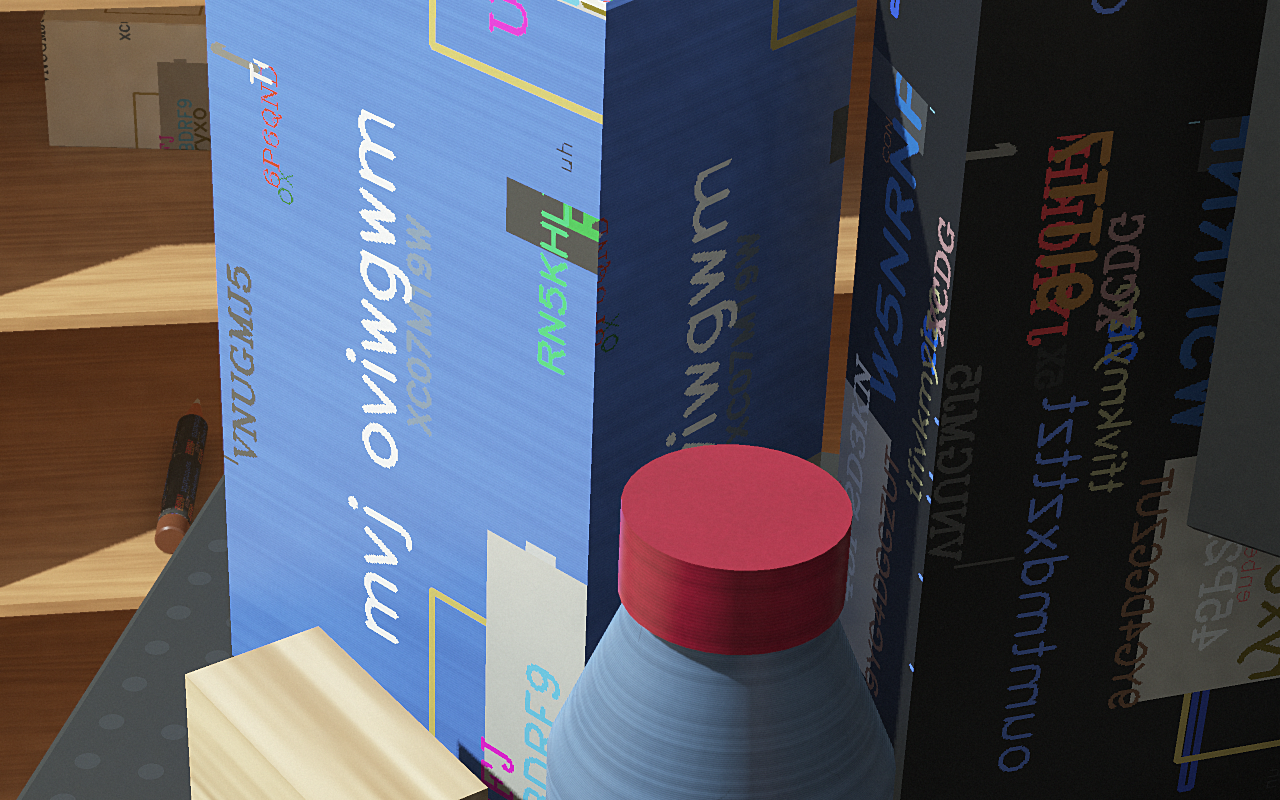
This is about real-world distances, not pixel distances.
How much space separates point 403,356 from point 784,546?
141 millimetres

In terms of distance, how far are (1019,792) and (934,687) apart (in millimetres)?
32

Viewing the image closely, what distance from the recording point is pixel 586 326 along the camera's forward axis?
18.53 inches

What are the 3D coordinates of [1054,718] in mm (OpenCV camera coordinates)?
(72, 55, 517)

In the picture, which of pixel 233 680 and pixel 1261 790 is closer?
pixel 233 680

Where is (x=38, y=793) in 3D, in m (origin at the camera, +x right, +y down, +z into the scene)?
(-0.109, 0.071, 0.542)

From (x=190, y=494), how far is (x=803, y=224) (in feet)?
3.816

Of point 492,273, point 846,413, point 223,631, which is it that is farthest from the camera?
point 223,631

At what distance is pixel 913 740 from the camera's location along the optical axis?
0.510 meters

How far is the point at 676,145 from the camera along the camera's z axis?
467 millimetres

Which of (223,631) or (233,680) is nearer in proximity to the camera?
(233,680)

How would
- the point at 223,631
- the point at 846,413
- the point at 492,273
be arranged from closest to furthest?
the point at 492,273, the point at 846,413, the point at 223,631

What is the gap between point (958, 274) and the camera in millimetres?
463

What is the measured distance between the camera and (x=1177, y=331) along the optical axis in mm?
483

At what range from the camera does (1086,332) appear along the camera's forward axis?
1.565 feet

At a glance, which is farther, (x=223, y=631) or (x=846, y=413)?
(x=223, y=631)

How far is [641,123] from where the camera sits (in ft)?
1.503

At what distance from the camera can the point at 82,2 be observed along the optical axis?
4.580 ft

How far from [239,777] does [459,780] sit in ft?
0.133

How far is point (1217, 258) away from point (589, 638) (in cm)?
12.0

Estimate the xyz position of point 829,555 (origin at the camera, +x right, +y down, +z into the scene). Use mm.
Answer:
(24, 20, 381)

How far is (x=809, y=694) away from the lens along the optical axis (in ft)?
1.275

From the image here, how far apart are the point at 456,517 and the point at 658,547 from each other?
0.452 ft
